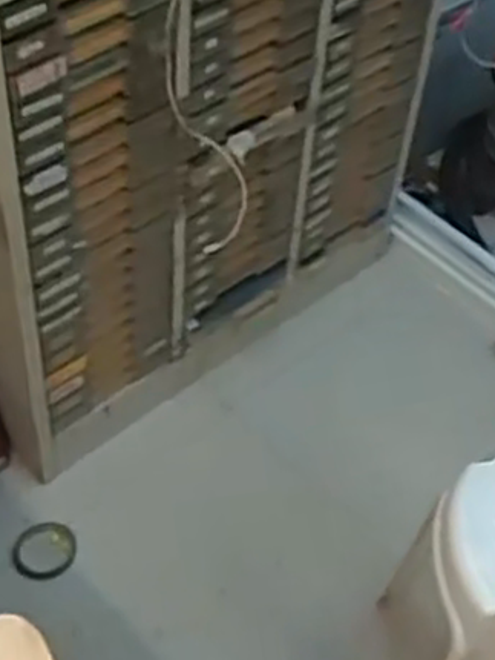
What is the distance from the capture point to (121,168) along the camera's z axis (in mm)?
1309

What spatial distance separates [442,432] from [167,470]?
1.517 ft

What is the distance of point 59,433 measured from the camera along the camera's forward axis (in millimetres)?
1588

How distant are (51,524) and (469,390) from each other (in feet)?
2.421

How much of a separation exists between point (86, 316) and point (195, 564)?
42.2 cm

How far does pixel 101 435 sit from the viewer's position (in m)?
1.661

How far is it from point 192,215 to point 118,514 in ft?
1.565

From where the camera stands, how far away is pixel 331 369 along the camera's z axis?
1.798m

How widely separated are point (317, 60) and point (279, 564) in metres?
0.747

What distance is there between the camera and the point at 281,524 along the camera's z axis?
164.7cm

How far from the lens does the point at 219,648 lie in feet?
4.944

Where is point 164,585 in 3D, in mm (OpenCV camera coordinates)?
(-122, 377, 1551)

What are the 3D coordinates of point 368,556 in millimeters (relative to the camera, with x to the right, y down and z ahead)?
(188, 351, 1629)

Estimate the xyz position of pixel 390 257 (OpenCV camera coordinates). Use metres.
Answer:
(0.262, -0.134, 1.932)

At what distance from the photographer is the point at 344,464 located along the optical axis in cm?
171.8

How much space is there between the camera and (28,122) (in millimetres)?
1141

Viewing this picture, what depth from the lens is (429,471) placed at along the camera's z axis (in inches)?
67.59
